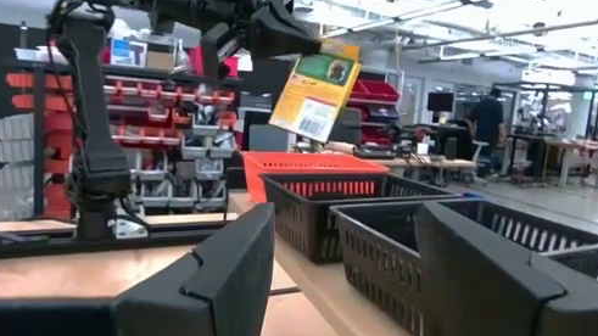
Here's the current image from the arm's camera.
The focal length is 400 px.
Camera distance of the spot at pixel (89, 255)?
around 0.64 m
Checking: how far is the spot at pixel (133, 263) from the spot at pixel (175, 3)?
around 0.40 m
Who's farther from the camera here, the spot at pixel (175, 3) or the spot at pixel (553, 65)?
the spot at pixel (553, 65)
please estimate depth for the spot at pixel (397, 105)
around 5.39 m
